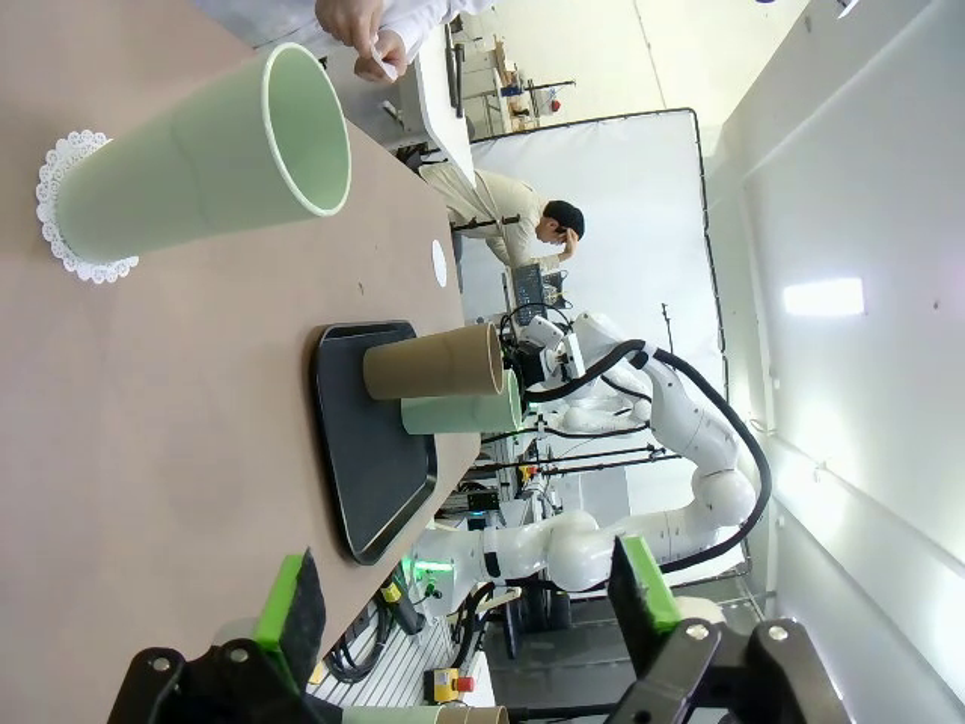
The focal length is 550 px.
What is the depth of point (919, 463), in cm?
195.4
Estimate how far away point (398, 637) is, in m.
0.937
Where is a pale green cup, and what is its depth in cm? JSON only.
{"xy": [249, 154], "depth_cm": 19.8}
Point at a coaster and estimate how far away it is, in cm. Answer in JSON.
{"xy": [71, 150], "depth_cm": 24.0}
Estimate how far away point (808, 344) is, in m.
3.040
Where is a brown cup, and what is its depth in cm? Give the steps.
Pixel: (460, 361)
Endpoints: (431, 336), (434, 396)
Apparent size = sqrt((434 - 431)^2 + (396 - 336)^2) = 60 px
Physical size ≈ 6.9 cm
Distance from the camera = focal length * physical size / apparent size = 550 * 6.9 / 60 = 63.2 cm
